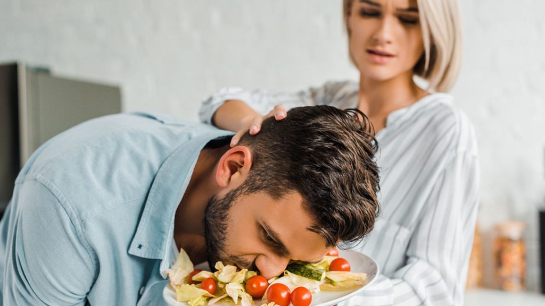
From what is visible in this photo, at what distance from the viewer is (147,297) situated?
106 cm

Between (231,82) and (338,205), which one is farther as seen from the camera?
(231,82)

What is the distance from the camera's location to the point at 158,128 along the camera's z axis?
1190mm

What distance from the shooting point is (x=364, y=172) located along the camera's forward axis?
0.94m

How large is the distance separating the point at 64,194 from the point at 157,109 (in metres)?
2.37

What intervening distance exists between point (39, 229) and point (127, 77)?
253 cm

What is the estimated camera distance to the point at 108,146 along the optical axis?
1.06 metres

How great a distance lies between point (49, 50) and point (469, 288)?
3107 millimetres

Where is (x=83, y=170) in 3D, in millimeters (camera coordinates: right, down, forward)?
(-373, 35, 988)

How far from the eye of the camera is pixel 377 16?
1485mm

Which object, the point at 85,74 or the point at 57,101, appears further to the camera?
the point at 85,74

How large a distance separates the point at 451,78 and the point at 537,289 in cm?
145

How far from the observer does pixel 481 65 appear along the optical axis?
2.54m

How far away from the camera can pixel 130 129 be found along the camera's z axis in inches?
44.0

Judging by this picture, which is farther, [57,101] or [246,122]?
[57,101]

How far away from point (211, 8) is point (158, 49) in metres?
0.45

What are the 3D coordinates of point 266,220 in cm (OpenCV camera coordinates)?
(-1, 12, 91)

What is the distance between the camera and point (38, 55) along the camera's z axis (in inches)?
141

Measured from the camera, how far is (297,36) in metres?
2.89

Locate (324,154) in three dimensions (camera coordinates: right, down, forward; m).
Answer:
(0.10, 0.00, 0.92)

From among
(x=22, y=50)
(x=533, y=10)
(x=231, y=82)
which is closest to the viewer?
(x=533, y=10)

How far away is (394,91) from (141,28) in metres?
2.20

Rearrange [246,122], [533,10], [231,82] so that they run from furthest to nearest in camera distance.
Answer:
[231,82] > [533,10] > [246,122]
